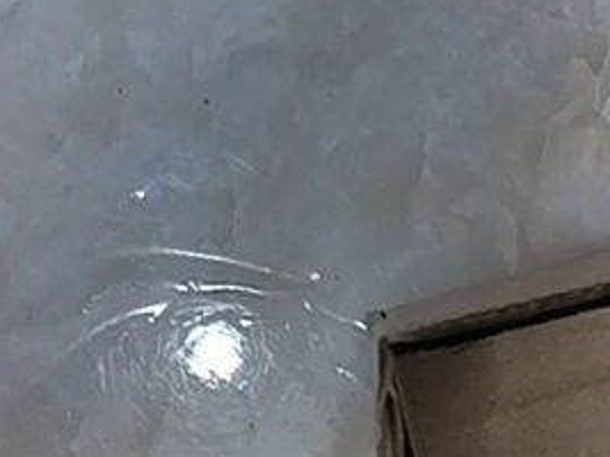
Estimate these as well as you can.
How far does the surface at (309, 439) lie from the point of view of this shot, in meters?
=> 0.235 meters.
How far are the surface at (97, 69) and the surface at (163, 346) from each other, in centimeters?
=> 9.3 centimeters.
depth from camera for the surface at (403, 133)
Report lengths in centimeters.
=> 24.5 centimeters.
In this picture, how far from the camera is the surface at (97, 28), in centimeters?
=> 26.2 centimeters.
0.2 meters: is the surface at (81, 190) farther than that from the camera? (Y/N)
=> Y.
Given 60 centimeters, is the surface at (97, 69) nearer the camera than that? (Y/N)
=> Y.
